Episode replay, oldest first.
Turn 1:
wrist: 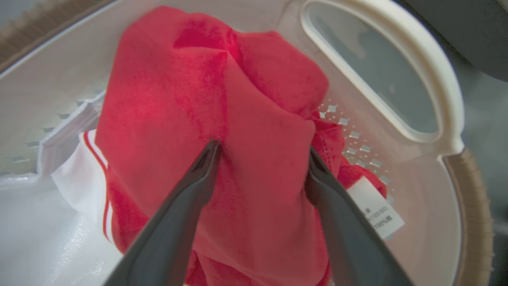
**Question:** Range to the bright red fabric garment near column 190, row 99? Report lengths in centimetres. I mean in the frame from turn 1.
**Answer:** 10 centimeters

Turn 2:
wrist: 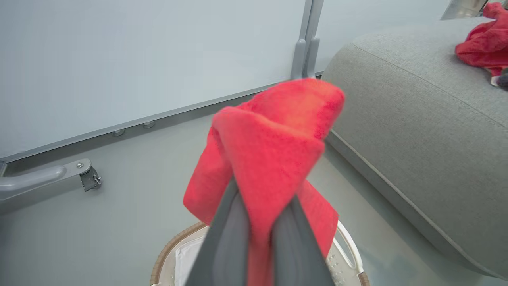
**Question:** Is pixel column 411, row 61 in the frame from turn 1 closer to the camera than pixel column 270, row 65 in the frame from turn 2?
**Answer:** yes

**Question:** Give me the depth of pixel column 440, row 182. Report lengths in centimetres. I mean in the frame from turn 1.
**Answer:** 10 centimeters

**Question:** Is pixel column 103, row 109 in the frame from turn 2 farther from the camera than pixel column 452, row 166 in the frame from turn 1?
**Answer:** yes

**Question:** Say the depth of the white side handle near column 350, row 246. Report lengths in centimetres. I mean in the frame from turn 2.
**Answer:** 30 centimeters

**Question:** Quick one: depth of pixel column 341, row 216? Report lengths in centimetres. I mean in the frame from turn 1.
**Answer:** 7 centimeters

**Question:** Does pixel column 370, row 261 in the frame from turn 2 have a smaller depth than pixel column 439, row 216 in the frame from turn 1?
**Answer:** no

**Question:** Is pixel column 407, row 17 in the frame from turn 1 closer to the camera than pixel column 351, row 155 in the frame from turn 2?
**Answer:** yes

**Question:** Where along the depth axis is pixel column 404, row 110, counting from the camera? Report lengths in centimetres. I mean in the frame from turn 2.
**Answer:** 37 centimeters

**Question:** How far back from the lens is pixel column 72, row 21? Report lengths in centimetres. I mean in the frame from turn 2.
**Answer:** 38 centimeters

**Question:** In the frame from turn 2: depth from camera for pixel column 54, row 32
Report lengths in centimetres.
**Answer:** 37 centimeters

